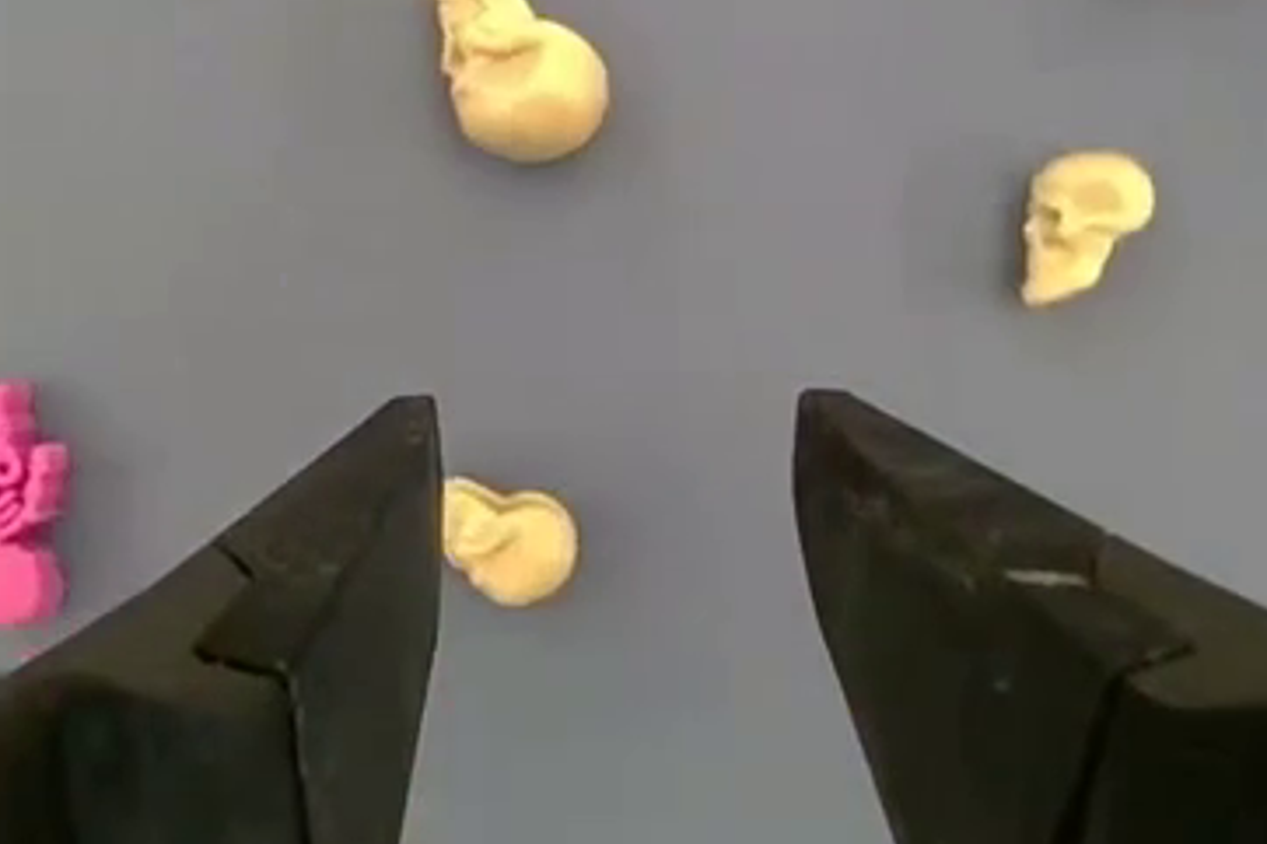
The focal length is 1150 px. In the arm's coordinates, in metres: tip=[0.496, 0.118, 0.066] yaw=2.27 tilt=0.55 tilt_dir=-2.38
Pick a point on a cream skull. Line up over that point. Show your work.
Cream skull: at (1090, 204)
Where the gripper would land: (591, 477)
Error right in the picture: about 0.071 m
Error up in the picture: about 0.038 m
Picture right, in the arm's axes = (cos(yaw), sin(yaw)) = (cos(2.27), sin(2.27)) = (-0.644, 0.765)
Picture up, in the arm's axes = (-sin(yaw), cos(yaw)) = (-0.765, -0.644)
Move = error right * picture right + error up * picture up = 0.071 * (-0.644, 0.765) + 0.038 * (-0.765, -0.644) = (-0.075, 0.030) m
Goal = tip + move = (0.496, 0.118) + (-0.075, 0.030) = (0.421, 0.148) m
Distance to move = sqrt((-0.075)^2 + 0.030^2) = 0.081 m
Already lined up (within 0.02 m)? 0.081 >= 0.02, so no
